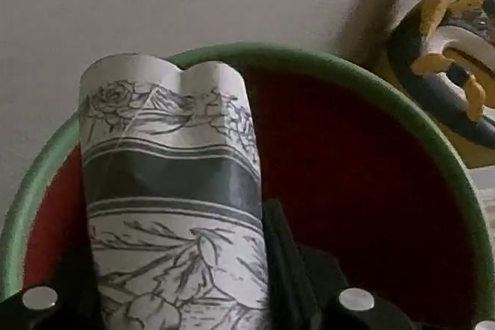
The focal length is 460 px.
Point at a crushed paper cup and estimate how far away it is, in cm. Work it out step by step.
Pixel: (170, 162)
Edges: (90, 239), (260, 221)
Size in the image = sqrt((260 - 90)^2 + (239 - 221)^2) = 171 px
Physical size ≈ 3.4 cm
Depth = focal length * physical size / size in the image = 460 * 3.4 / 171 = 9.1 cm
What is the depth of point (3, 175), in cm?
33.4
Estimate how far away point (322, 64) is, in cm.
24.8
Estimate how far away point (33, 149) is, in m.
0.342
